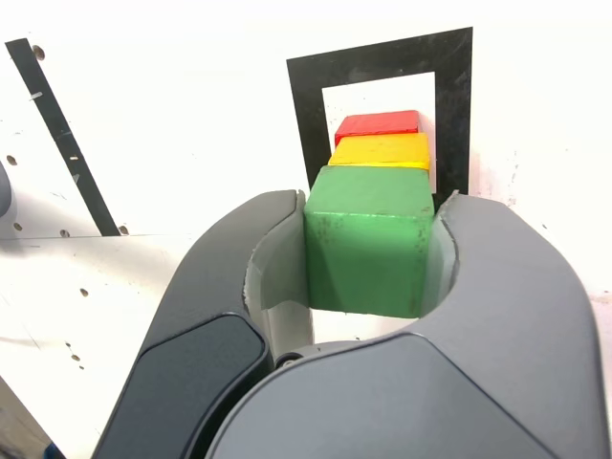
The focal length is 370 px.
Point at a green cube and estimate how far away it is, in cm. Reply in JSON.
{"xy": [369, 250], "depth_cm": 10.6}
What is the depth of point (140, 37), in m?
0.225
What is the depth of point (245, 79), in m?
0.222
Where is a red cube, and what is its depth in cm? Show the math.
Position in the image: (377, 125)
Endpoints: (335, 132), (419, 117)
Apparent span = √((419 - 335)² + (132 - 117)²) = 85 px
Real span ≈ 4.5 cm
Distance = focal length × real span / apparent span = 370 × 4.5 / 85 = 19.6 cm
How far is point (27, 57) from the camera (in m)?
0.250
